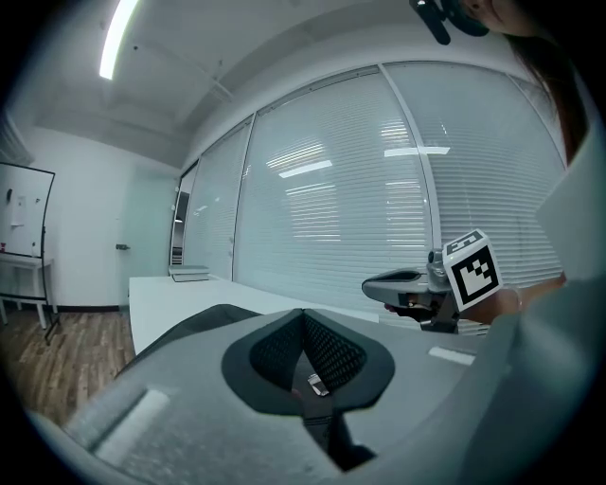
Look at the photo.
the surface at (339, 250) depth beyond the bag @ (194, 322) (mm) = 407
the surface at (252, 111) z distance from camera (mm) = 1087
the surface at (341, 277) z distance from camera (mm) = 593
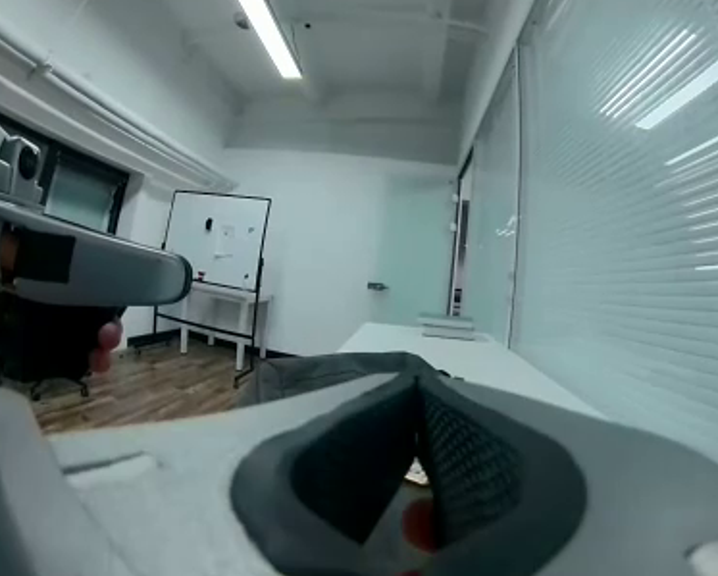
the surface at (293, 12) z distance from camera (mm) = 2056
the bag @ (333, 370) z distance from camera (mm) = 485
